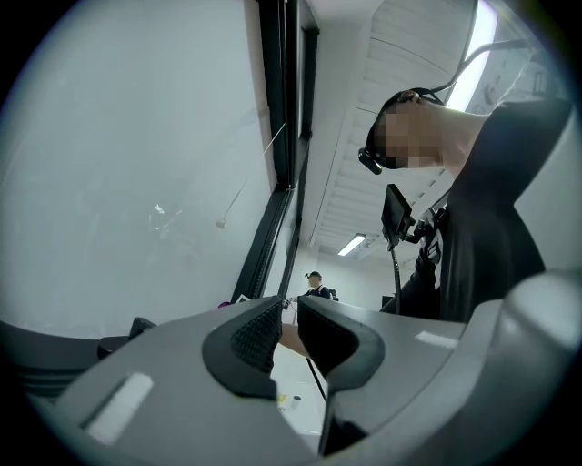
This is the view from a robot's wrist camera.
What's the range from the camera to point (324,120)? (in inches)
47.3 inches
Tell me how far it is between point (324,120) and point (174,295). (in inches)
69.0 inches
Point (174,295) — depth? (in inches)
9.1 inches
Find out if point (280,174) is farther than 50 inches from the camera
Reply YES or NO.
NO
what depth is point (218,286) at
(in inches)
16.1 inches
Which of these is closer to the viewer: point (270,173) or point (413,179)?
point (270,173)
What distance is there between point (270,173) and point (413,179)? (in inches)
80.2 inches
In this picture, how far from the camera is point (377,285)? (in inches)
133.3 inches
